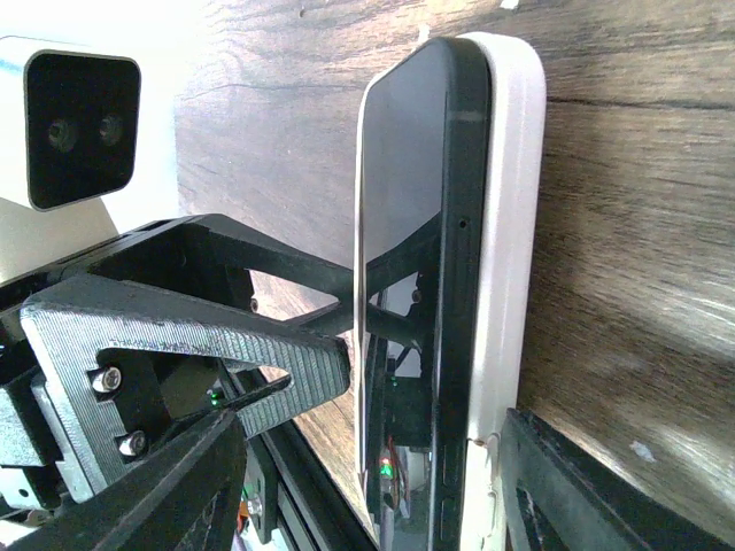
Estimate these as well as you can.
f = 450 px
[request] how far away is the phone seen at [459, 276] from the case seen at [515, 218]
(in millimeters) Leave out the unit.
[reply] 15
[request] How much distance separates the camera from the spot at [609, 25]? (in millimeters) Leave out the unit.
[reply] 85
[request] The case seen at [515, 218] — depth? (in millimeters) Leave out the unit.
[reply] 83
